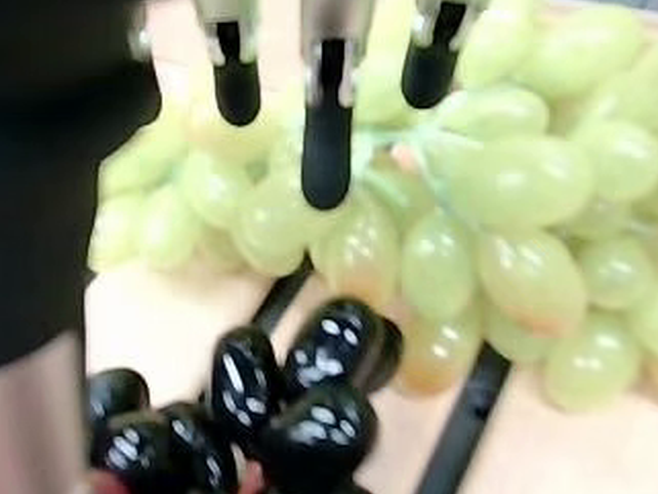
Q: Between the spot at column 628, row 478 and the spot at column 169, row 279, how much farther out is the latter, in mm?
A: around 46 millimeters
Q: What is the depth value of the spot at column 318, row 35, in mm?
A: around 136 millimeters
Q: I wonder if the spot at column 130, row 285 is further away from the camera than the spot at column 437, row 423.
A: yes
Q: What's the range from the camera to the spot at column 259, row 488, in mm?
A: around 144 millimeters
